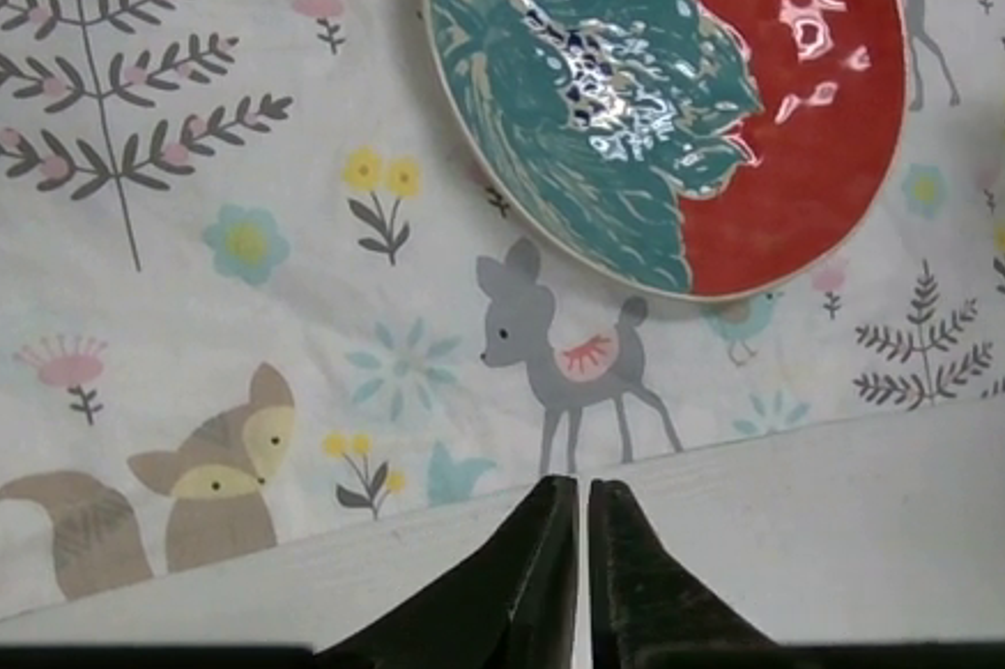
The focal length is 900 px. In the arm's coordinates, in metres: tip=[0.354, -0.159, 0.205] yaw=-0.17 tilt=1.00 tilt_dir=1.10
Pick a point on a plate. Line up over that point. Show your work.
Plate: at (665, 21)
Where the gripper would land: (378, 465)
Gap right in the picture: about 0.111 m
Gap up in the picture: about 0.176 m
Picture right, in the arm's axes = (cos(yaw), sin(yaw)) = (cos(-0.17), sin(-0.17)) = (0.986, -0.169)
Picture up, in the arm's axes = (-sin(yaw), cos(yaw)) = (0.169, 0.986)
Move = gap right * picture right + gap up * picture up = 0.111 * (0.986, -0.169) + 0.176 * (0.169, 0.986) = (0.139, 0.155) m
New position = tip + move = (0.354, -0.159) + (0.139, 0.155) = (0.493, -0.004) m
Length of the move = sqrt(0.139^2 + 0.155^2) = 0.208 m
Lined up before the move (within 0.02 m)? 0.208 >= 0.02, so no
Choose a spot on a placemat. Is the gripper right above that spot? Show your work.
Placemat: at (196, 251)
Where the gripper would land: (378, 465)
Gap right in the picture: about -0.060 m
Gap up in the picture: about 0.072 m
Picture right, in the arm's axes = (cos(yaw), sin(yaw)) = (cos(-0.17), sin(-0.17)) = (0.986, -0.169)
Picture up, in the arm's axes = (-sin(yaw), cos(yaw)) = (0.169, 0.986)
Move = gap right * picture right + gap up * picture up = -0.060 * (0.986, -0.169) + 0.072 * (0.169, 0.986) = (-0.047, 0.081) m
New position = tip + move = (0.354, -0.159) + (-0.047, 0.081) = (0.307, -0.078) m
Length of the move = sqrt((-0.047)^2 + 0.081^2) = 0.094 m
Lined up (within 0.02 m)? 0.094 >= 0.02, so no
